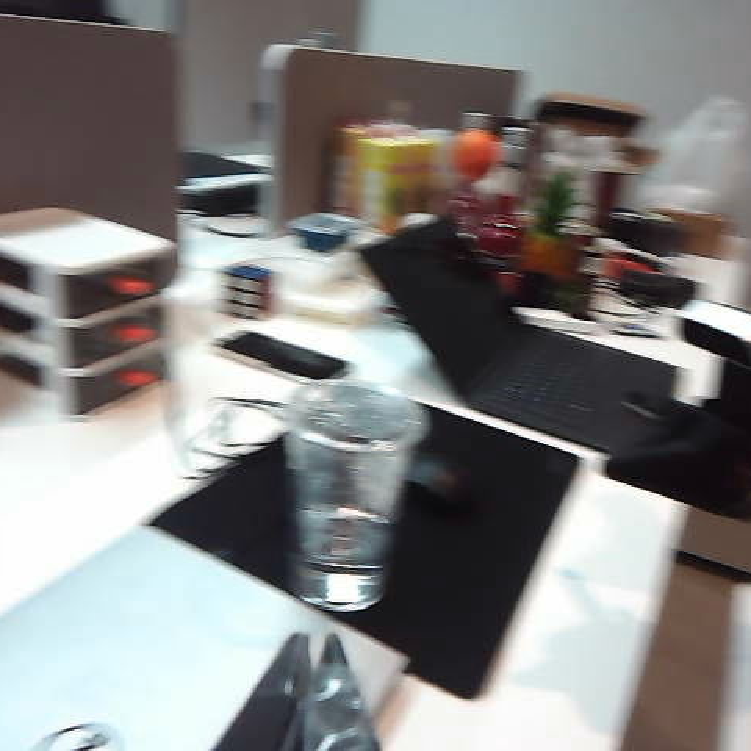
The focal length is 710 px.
Is `depth(the cup) - depth(the laptop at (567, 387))` positive or negative?
a: negative
b: positive
a: negative
To push the cup toward the laptop, should I put my hand on the left or right side of the cup, as seen from the camera?
a: right
b: left
b: left
Panning which way, left or right, would be sensible if you want the laptop centred in the shot?
a: right
b: left
a: right
